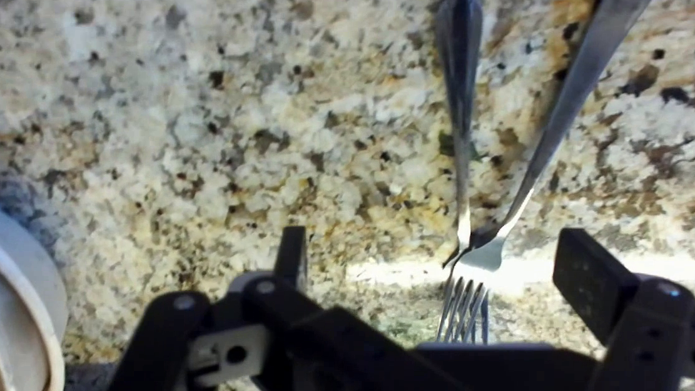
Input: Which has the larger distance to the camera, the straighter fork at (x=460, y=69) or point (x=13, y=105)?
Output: point (x=13, y=105)
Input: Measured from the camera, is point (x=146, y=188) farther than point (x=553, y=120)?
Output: yes
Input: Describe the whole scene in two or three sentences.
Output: Two metal utensils lie on a speckled stone-look surface, meeting near the black gripper at the bottom of the view. Part of a pale, round-rimmed object is visible at the left edge. A bright strip of light falls across the surface near the fork tines.
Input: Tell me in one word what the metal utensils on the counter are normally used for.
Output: Eating
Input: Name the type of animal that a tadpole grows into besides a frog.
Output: A toad
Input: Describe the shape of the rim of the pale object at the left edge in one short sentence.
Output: Its visible rim is curved, like part of a circle.
